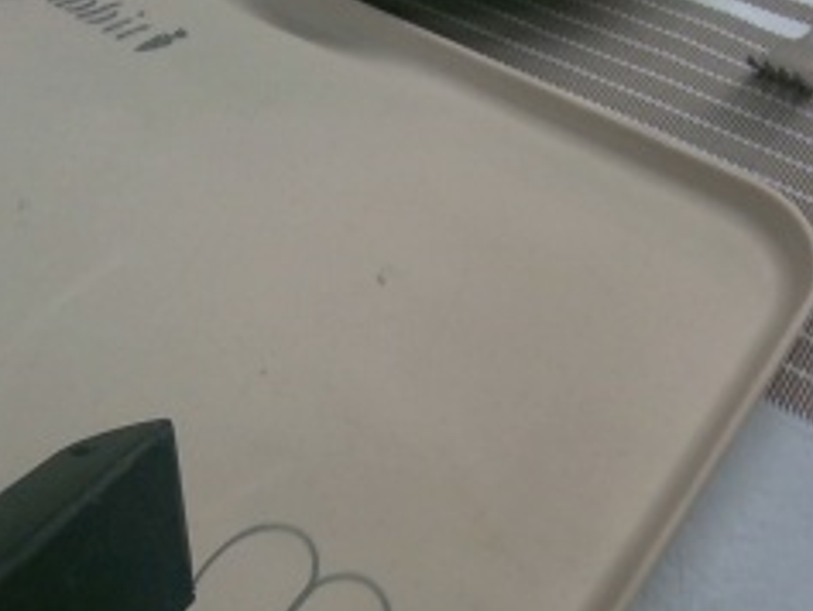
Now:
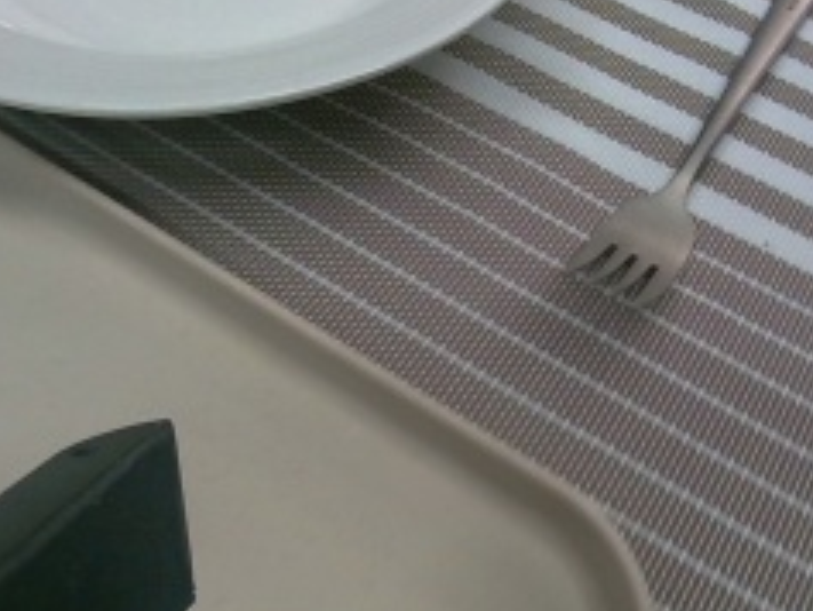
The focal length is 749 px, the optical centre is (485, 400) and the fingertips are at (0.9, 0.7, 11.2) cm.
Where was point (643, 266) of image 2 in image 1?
[793, 82]
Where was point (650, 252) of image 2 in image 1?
[797, 74]
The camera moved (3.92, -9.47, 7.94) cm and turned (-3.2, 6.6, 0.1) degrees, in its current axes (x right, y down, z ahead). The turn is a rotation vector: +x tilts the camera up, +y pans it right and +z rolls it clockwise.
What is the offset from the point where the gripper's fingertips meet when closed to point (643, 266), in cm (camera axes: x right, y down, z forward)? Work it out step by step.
In image 1: (793, 82)
Lens distortion: small
With the camera's turn undone = (793, 82) rotated by (3.2, -6.6, -0.1) degrees = (702, 45)
Shift in y = 45 - 266 = -221 px
Pixels from centre = 45 - 400 = -355 px
Depth = (focal length * move down - pixels from centre * move ahead) / shift = (749 * (-9.47) - (-355) * 7.94) / (-221) = (-7093.03 - (-2818.7)) / (-221) = -4274.33 / (-221) = 19.3 cm
Right of the camera = (x - centre x) * depth / focal length = (643 - 485) * 19.3 / 749 = 4.1 cm
Down from the camera = (y - centre y) * depth / focal length = (266 - 400) * 19.3 / 749 = -3.5 cm
From the fingertips = (right, down, depth) - fingertips = (4.1, -3.5, 19.3) - (0.9, 0.7, 11.2) = (3.2, -4.2, 8.1) cm
Between the fingers? no
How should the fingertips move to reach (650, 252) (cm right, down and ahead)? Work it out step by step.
In image 1: (797, 74)
Lens distortion: small
With the camera's turn undone = (797, 74) rotated by (3.2, -6.6, -0.1) degrees = (706, 37)
Shift in y = 37 - 252 = -215 px
Pixels from centre = 37 - 400 = -363 px
Depth = (focal length * move down - pixels from centre * move ahead) / shift = (749 * (-9.47) - (-363) * 7.94) / (-215) = (-7093.03 - (-2882.22)) / (-215) = -4210.81 / (-215) = 19.6 cm
Right of the camera = (x - centre x) * depth / focal length = (650 - 485) * 19.6 / 749 = 4.3 cm
Down from the camera = (y - centre y) * depth / focal length = (252 - 400) * 19.6 / 749 = -3.9 cm
From the fingertips = (right, down, depth) - fingertips = (4.3, -3.9, 19.6) - (0.9, 0.7, 11.2) = (3.4, -4.6, 8.4) cm
Between the fingers? no
